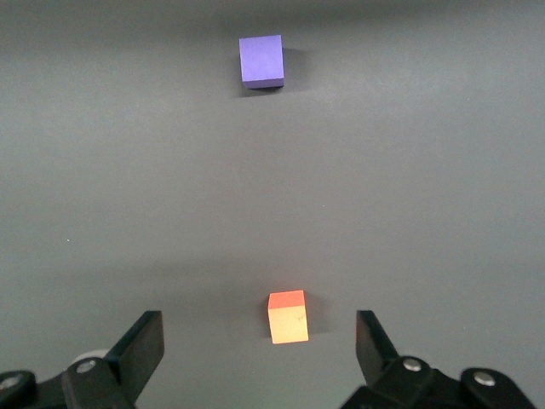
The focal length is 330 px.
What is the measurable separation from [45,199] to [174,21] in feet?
1.255

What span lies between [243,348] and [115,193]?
36.7cm

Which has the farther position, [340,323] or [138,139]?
[340,323]

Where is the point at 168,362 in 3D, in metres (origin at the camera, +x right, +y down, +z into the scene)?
(-0.205, 0.301, 0.629)

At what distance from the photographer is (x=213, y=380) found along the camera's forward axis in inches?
24.88

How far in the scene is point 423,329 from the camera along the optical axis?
59.8cm

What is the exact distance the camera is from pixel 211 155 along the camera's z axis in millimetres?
560

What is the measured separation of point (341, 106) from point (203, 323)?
0.458 metres

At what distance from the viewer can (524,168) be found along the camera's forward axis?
0.543 meters

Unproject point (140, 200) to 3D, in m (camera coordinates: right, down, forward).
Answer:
(-0.235, -0.009, 0.578)

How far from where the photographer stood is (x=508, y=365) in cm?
60.3

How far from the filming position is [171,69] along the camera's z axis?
539mm

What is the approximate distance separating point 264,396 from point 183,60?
629 mm

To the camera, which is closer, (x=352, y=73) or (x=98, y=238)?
(x=352, y=73)

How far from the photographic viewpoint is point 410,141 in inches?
21.42

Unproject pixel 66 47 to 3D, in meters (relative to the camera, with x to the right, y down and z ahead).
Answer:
(-0.343, -0.262, 0.539)

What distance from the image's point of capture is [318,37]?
0.523 meters

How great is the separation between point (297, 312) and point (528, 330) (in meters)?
0.426

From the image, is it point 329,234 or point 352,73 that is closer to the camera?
point 352,73

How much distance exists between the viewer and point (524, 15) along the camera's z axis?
19.96 inches

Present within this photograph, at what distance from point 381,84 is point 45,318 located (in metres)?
0.742
